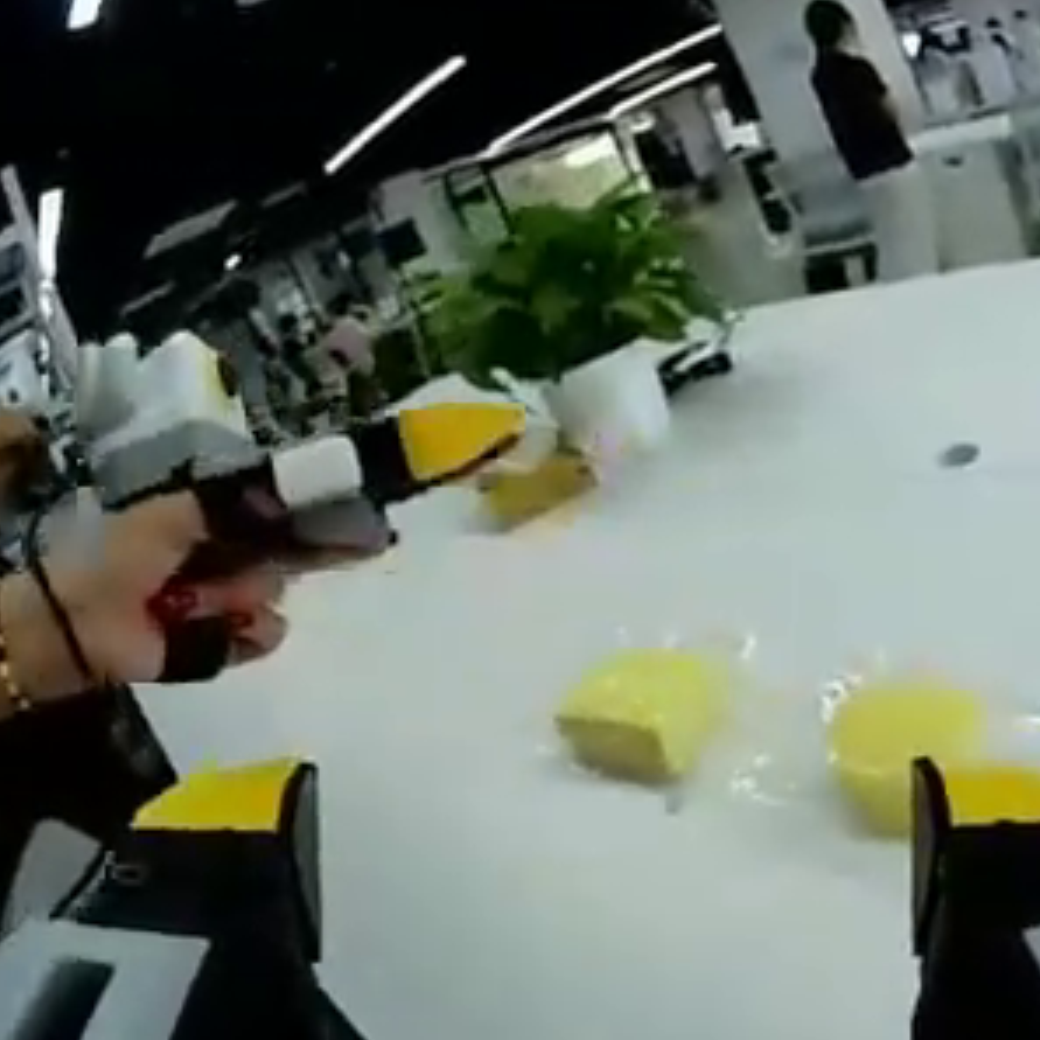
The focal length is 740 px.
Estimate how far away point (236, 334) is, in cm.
543.7
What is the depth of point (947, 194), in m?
2.915
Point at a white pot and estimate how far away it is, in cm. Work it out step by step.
Position in the image: (614, 407)
Edges: (563, 430), (659, 387)
Size in pixels = √((659 − 563)² + (430 − 387)²) = 105 px
True size ≈ 13.1 cm
Distance from the camera = focal length × true size ÷ size in pixels = 740 × 13.1 ÷ 105 = 92.3 cm
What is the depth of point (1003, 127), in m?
2.750
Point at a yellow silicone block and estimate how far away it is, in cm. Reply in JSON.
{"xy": [646, 712], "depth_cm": 40.5}
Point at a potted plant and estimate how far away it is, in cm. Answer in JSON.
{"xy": [558, 302], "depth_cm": 78.4}
